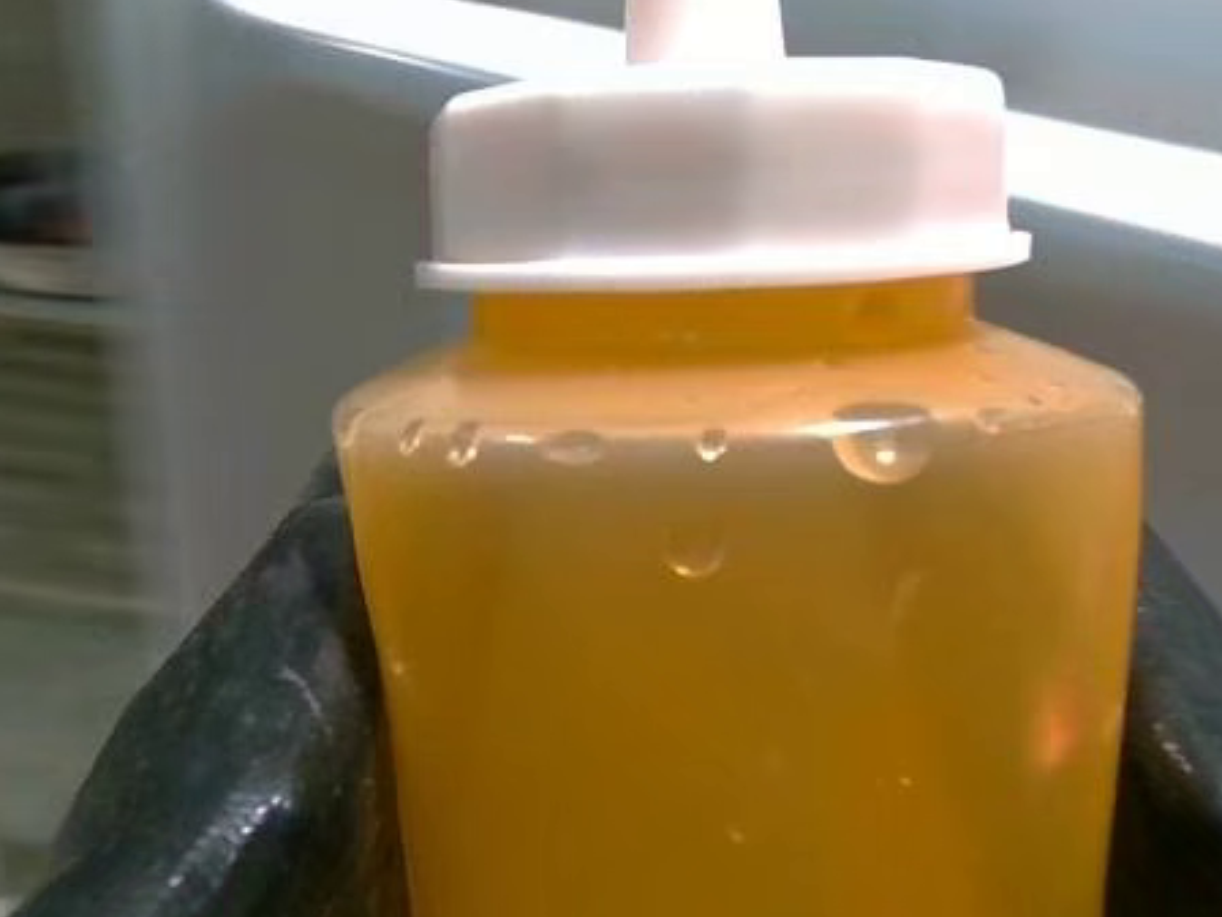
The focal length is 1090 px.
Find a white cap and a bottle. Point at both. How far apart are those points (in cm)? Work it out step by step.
White cap: at (714, 164), depth ≈ 5.9 cm
Bottle: at (744, 542), depth ≈ 5.5 cm
Difference in the image plane ≈ 2.0 cm
Depth difference = 5.9 - 5.5 = 0.4 cm
Distance = √(difference in the image plane² + depth difference²) = √(2.0² + 0.4²) = 2.0 cm
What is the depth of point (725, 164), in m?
0.06
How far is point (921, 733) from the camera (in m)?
0.06
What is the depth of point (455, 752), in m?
0.06
